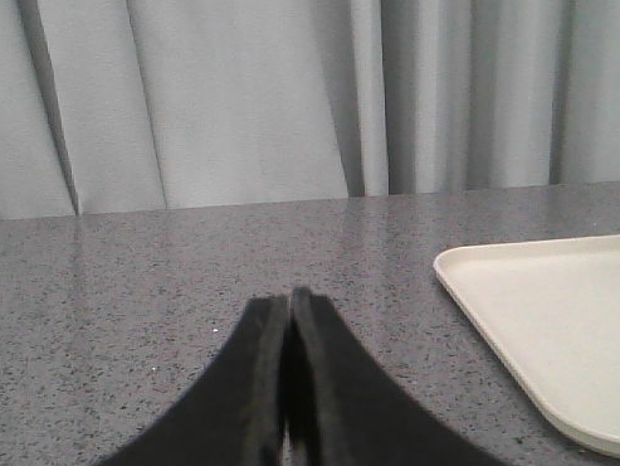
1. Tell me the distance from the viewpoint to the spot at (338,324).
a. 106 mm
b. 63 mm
a. 106 mm
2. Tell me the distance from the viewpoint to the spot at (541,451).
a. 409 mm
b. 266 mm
b. 266 mm
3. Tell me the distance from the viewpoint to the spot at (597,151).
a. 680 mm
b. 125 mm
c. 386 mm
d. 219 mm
a. 680 mm
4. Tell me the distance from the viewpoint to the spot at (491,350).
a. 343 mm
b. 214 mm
a. 343 mm
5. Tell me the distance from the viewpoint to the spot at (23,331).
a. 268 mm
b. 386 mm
b. 386 mm
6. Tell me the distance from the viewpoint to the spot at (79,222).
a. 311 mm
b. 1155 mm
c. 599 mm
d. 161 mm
c. 599 mm
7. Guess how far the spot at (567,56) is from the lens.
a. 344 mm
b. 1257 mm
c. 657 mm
c. 657 mm
